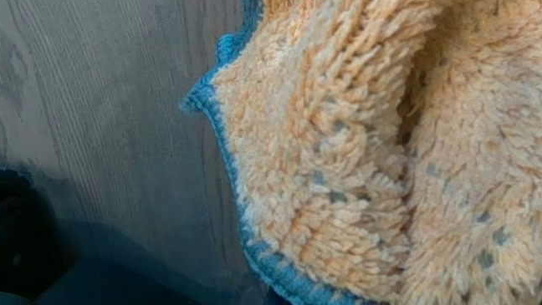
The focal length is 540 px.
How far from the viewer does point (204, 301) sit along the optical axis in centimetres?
56.1

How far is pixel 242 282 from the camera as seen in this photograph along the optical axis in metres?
0.545

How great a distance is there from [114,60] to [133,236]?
17.6 centimetres

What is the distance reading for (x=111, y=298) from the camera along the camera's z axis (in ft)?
1.602

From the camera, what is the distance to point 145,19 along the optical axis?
17.03 inches

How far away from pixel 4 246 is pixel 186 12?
24.6cm

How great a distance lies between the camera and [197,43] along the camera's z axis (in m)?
0.435

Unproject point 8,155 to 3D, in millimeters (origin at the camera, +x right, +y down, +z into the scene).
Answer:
(-229, 1, 517)

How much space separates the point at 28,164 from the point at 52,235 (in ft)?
0.254

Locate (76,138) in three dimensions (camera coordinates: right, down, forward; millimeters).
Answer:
(-166, -13, 496)

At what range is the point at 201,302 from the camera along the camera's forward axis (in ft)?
1.841

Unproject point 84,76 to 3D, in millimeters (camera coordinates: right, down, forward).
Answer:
(-150, -63, 466)

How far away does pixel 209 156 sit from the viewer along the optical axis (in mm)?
482

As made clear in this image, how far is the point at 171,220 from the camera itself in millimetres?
522

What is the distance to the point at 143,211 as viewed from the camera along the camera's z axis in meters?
0.522
